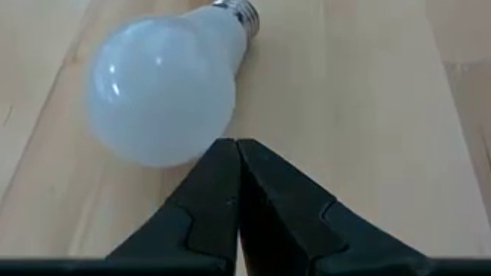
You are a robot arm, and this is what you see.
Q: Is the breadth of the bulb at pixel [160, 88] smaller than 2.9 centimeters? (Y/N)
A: N
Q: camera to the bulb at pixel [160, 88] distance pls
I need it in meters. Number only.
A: 0.161
